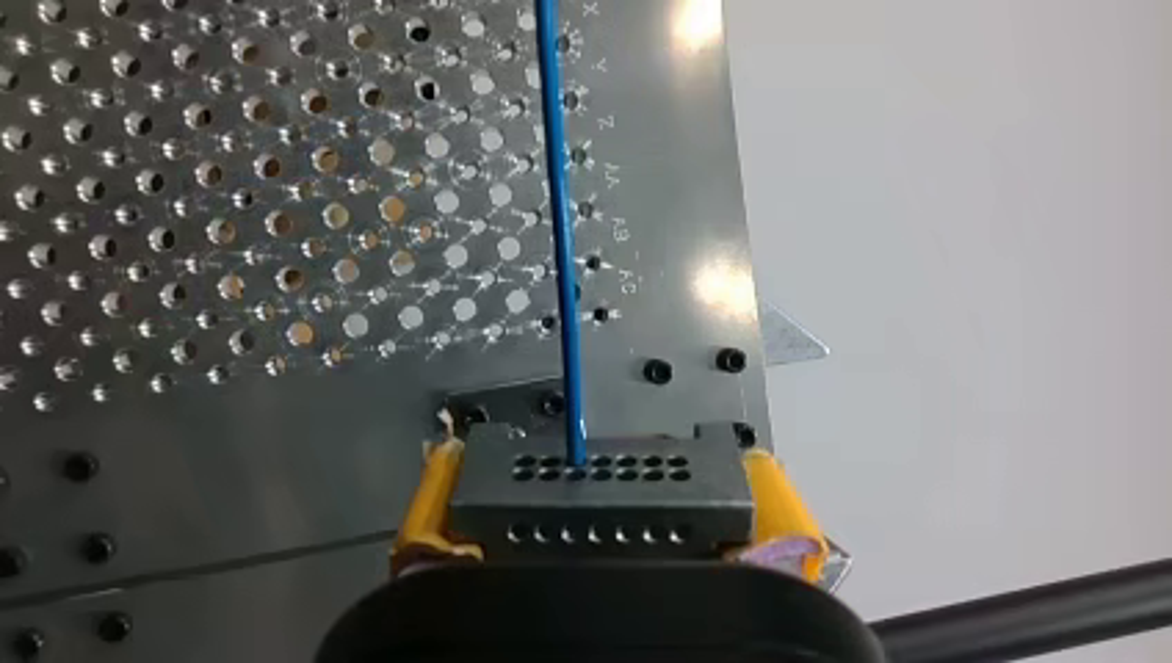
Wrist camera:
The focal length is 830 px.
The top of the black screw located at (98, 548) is 1.4 in above the table.
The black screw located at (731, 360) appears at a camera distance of 12.8 in.
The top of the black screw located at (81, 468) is 1.3 in above the table.
